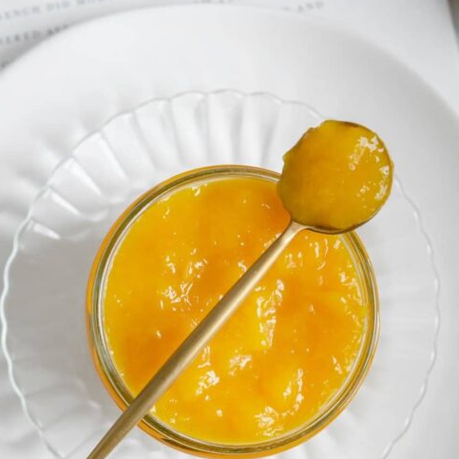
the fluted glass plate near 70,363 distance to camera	477 mm
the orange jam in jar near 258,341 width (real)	84 mm
